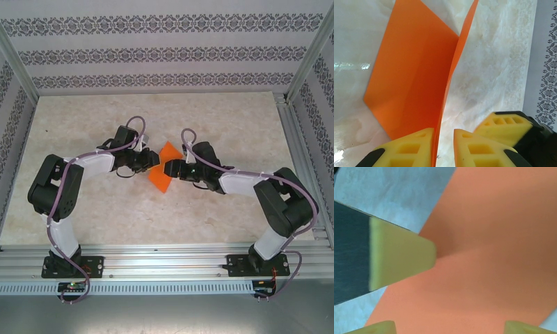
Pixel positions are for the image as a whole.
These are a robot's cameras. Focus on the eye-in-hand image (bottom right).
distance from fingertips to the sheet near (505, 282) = 56 millimeters
